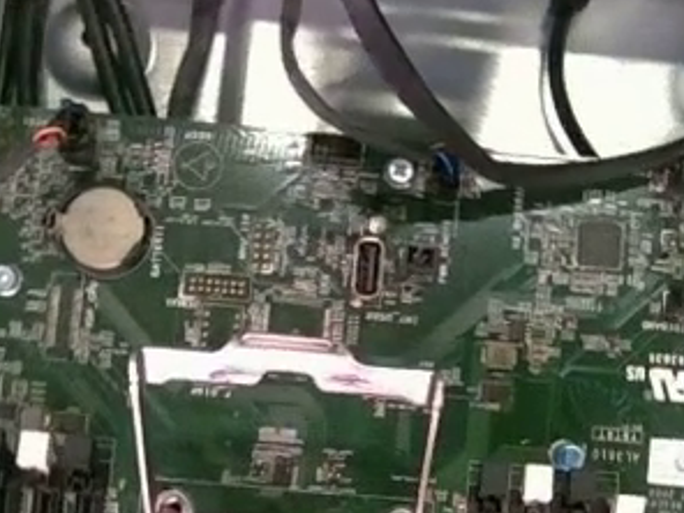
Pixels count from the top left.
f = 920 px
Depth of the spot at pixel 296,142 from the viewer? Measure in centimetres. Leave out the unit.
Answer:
23.7
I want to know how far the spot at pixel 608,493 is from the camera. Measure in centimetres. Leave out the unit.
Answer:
21.2
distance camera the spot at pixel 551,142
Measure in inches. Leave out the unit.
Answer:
9.8
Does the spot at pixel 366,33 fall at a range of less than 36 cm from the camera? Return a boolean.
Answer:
True
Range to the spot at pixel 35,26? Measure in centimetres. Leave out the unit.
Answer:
25.9
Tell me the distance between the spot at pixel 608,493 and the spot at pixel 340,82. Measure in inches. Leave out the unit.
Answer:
5.1
